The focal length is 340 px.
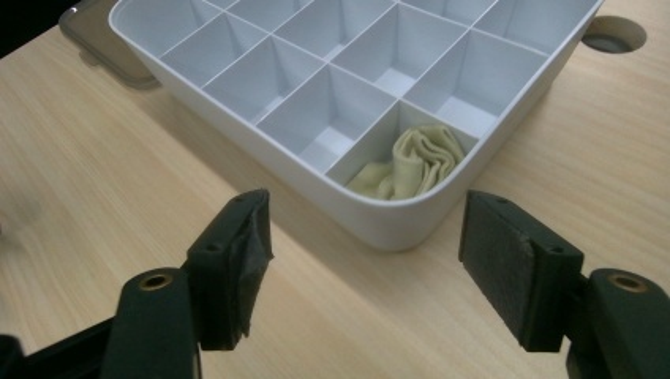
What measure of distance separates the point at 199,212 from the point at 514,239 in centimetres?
23.7

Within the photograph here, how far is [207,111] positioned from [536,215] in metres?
0.234

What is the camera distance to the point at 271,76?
289 mm

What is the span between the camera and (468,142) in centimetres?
19.5

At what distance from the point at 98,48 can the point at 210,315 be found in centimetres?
45.6

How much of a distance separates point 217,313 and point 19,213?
0.333 metres

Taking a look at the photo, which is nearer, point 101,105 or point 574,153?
point 574,153

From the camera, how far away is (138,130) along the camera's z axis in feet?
1.055

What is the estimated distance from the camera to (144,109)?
335mm

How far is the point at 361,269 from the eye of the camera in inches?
8.72

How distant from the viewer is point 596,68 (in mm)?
269

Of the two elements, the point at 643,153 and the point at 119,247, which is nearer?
the point at 643,153

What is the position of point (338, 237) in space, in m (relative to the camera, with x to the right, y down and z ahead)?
(0.003, 0.033, 0.235)

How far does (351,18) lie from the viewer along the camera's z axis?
30.7cm

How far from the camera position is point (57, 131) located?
339 mm

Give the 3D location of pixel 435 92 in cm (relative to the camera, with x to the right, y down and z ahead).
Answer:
(7.3, -7.1, 25.0)

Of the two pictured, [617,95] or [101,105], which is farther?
[101,105]

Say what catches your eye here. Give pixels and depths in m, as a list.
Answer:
- tray (237, 119): 0.194 m
